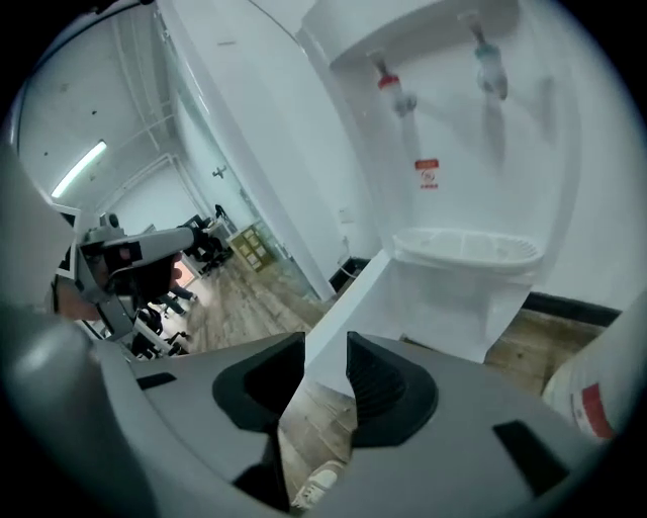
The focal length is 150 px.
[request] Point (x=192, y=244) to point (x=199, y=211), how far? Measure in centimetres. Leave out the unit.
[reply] 437
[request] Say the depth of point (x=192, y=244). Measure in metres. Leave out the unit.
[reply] 0.15
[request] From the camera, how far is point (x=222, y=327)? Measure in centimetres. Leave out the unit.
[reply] 112
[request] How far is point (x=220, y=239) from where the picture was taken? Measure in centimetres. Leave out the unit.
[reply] 319
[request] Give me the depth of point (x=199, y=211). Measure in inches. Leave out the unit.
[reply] 125
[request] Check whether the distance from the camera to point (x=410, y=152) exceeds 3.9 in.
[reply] yes
